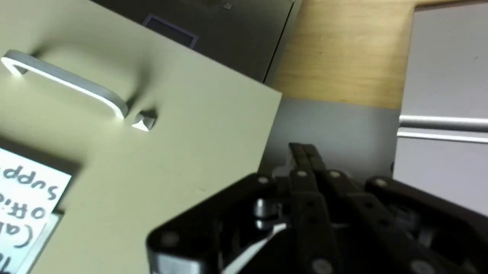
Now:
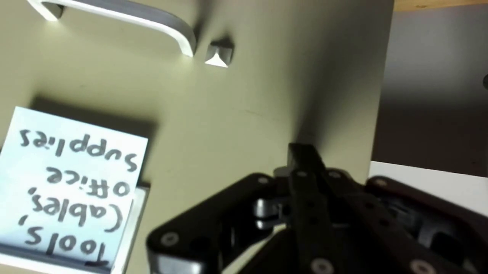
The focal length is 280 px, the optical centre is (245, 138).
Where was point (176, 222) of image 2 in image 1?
on the gripper
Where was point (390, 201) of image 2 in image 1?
on the gripper
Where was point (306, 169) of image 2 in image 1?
on the gripper
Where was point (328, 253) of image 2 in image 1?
on the gripper
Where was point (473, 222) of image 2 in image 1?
on the gripper
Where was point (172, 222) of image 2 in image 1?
on the gripper
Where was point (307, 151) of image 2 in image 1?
on the gripper
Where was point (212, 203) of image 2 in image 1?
on the gripper
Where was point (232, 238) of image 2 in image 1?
on the gripper
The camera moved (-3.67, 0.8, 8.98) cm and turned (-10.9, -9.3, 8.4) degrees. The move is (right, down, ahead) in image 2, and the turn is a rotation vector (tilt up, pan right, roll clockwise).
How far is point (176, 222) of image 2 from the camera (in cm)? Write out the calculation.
In image 1: it moves with the camera, so can't triangulate
Depth by eye ≈ 9.2 cm
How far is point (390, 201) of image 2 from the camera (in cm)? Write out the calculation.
In image 1: it moves with the camera, so can't triangulate
Depth by eye ≈ 11.2 cm
